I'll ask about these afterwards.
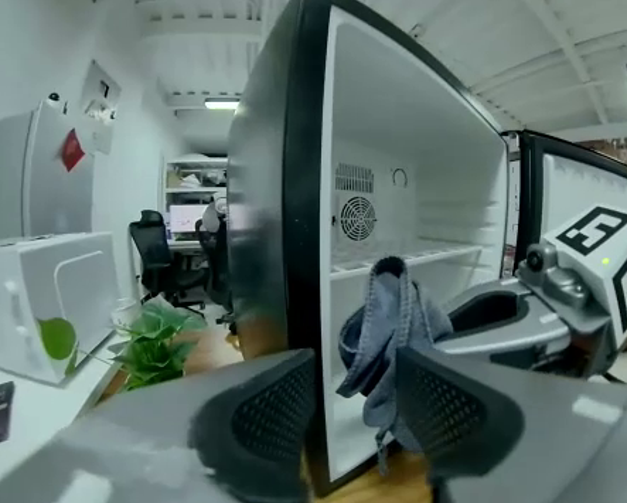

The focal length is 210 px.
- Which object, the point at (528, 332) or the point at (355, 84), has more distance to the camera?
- I'd go with the point at (355, 84).
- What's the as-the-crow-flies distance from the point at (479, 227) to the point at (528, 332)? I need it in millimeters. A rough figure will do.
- It comes to 307 mm.
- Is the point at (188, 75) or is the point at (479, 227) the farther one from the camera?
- The point at (188, 75) lies farther out.
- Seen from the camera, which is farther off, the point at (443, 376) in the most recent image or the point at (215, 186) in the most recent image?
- Farther: the point at (215, 186) in the most recent image
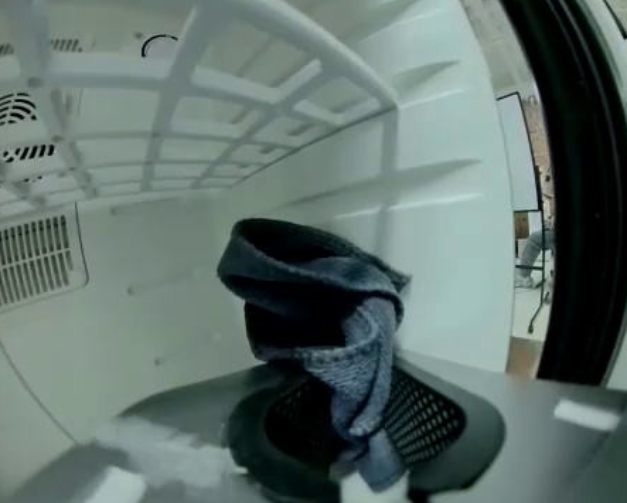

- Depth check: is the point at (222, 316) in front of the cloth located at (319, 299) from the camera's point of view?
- No.
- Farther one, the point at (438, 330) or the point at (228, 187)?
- It would be the point at (228, 187).
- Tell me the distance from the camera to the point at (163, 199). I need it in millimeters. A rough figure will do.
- Roughly 160 mm from the viewpoint.
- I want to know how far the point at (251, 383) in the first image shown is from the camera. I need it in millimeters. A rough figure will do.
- I'd say 68 mm.
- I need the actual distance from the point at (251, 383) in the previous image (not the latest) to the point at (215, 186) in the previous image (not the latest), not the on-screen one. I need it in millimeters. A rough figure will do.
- Close to 3691 mm.
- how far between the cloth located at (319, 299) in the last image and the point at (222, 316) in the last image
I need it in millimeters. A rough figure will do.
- Around 143 mm.
